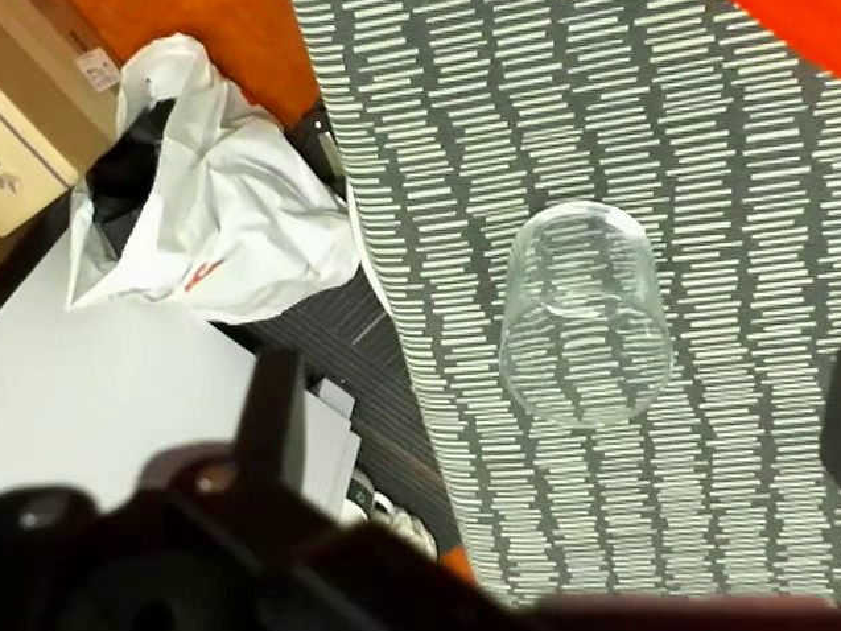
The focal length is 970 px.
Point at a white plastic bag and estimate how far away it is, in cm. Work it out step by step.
Location: (240, 246)
Edge pixels: (207, 319), (231, 84)
Span in the image = sqrt((231 - 207)**2 + (319 - 84)**2) = 236 px
Actual span ~ 27.6 cm
Depth = focal length * actual span / span in the image = 970 * 27.6 / 236 = 113.4 cm
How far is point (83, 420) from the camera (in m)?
1.027
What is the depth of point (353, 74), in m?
0.487
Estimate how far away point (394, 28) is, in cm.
47.1
